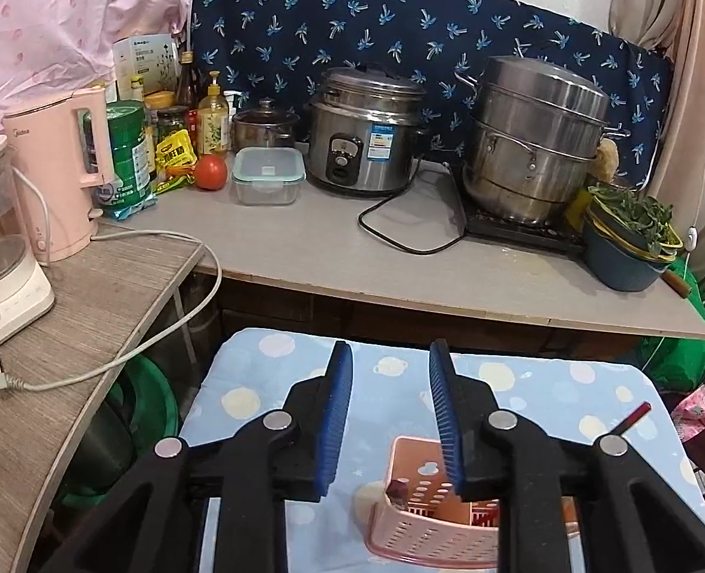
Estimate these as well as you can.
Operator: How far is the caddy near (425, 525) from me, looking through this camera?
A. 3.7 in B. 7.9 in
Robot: B. 7.9 in
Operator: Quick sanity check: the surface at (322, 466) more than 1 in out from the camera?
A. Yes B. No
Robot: A. Yes
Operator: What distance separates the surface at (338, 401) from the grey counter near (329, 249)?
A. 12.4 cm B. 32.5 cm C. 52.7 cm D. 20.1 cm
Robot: C. 52.7 cm
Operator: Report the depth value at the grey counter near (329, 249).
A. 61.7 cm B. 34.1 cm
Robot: A. 61.7 cm
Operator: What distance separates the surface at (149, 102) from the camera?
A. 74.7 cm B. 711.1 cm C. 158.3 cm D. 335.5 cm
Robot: A. 74.7 cm
